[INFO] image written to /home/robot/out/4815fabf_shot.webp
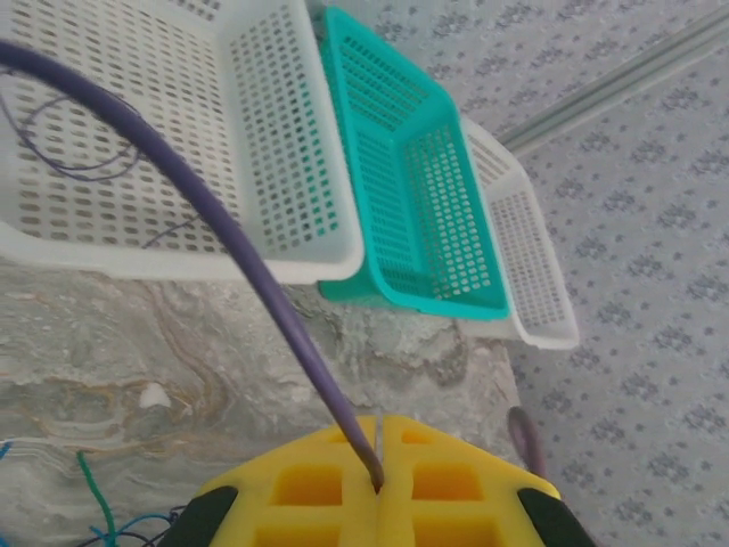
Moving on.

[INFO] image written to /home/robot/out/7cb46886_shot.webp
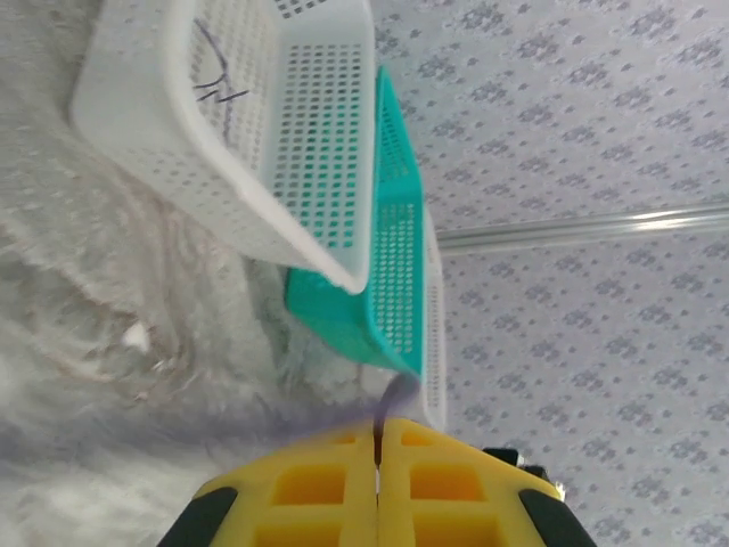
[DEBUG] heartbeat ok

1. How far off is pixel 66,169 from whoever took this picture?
24.1 cm
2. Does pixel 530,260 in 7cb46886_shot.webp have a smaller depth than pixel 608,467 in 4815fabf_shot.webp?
Nope
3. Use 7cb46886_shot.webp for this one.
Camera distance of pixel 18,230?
21.4 cm
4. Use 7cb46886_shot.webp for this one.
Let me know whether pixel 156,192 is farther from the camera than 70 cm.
Nope
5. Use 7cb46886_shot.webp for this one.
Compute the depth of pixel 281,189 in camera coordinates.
43.0 cm
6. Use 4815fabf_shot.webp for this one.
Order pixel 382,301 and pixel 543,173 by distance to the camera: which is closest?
Pixel 382,301
